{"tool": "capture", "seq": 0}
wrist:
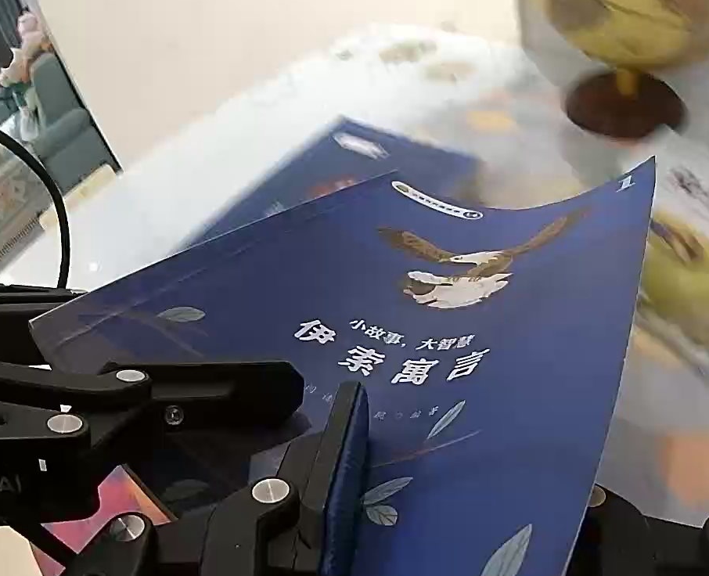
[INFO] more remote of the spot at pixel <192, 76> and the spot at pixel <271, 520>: The spot at pixel <192, 76>.
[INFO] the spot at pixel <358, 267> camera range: 7.2 inches.
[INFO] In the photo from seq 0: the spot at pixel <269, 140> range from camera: 22.0 inches.
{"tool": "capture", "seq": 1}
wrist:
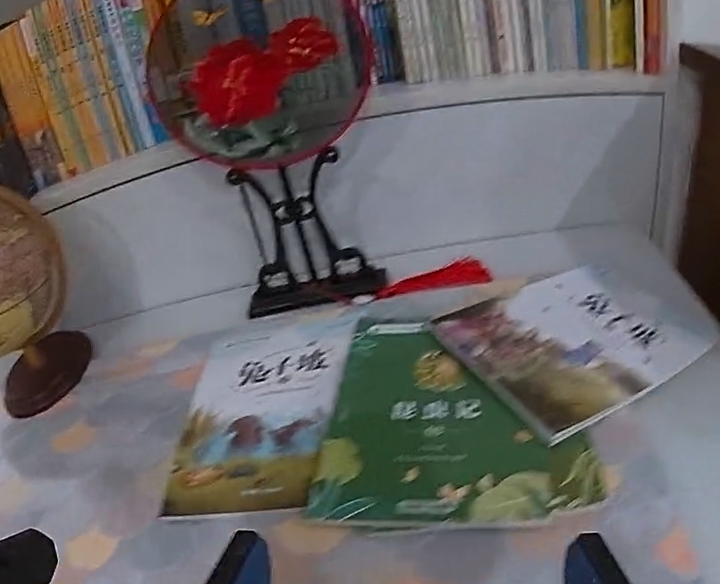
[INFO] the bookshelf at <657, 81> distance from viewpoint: 20.7 inches.
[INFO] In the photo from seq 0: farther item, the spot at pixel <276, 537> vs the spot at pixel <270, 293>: The spot at pixel <270, 293>.
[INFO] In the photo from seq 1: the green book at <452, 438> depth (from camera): 15.0 inches.
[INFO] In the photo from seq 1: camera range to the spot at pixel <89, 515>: 15.6 inches.
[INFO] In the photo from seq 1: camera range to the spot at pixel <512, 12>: 20.9 inches.
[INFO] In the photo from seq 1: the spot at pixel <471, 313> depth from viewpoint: 19.1 inches.
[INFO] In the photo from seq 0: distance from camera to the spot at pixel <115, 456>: 3.3 inches.
